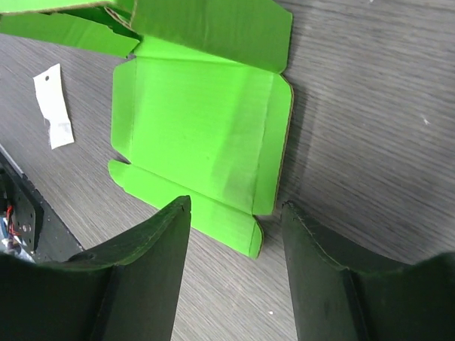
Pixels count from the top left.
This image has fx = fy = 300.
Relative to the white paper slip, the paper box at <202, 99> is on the right in the image.
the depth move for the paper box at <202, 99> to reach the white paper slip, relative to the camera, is farther
